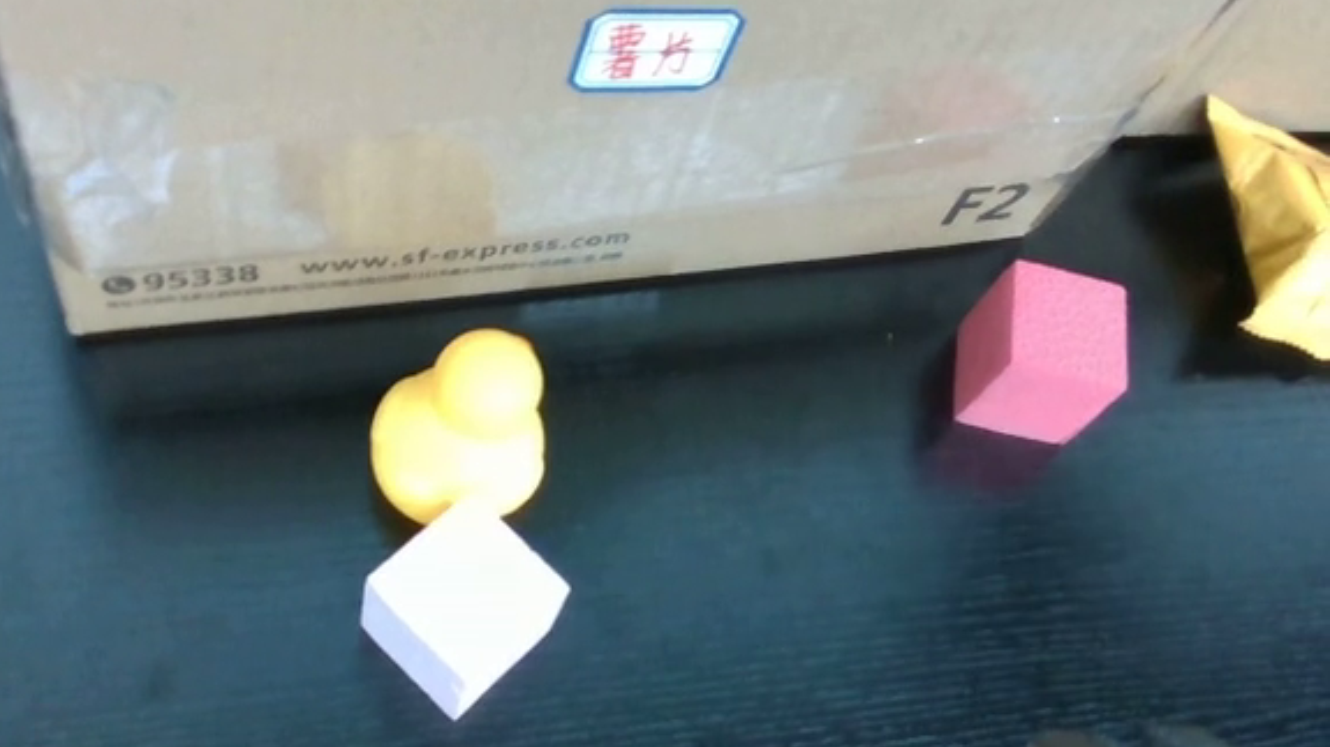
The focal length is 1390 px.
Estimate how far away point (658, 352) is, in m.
0.430
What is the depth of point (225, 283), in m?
0.378
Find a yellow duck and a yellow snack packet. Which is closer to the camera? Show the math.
Yellow duck: at (459, 429), depth ≈ 37.0 cm
Yellow snack packet: at (1275, 174), depth ≈ 48.2 cm
Compare the depths: 37.0 < 48.2
Closer: yellow duck
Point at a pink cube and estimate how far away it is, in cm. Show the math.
Location: (1044, 341)
Edge pixels: (1024, 438), (1063, 271)
Size in the image = sqrt((1063 - 1024)^2 + (438 - 271)^2) = 171 px
Real size ≈ 5.2 cm
Depth = focal length * real size / size in the image = 1390 * 5.2 / 171 = 42.3 cm
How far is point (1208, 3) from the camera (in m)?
0.368
